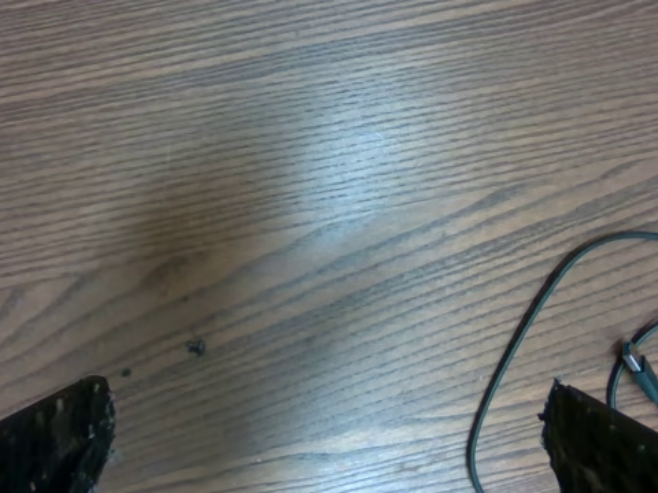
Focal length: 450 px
| camera range to the point at (81, 143) | 8.9 in |
| the point at (280, 89) observed depth | 9.1 in |
| the point at (185, 175) camera distance | 9.1 in |
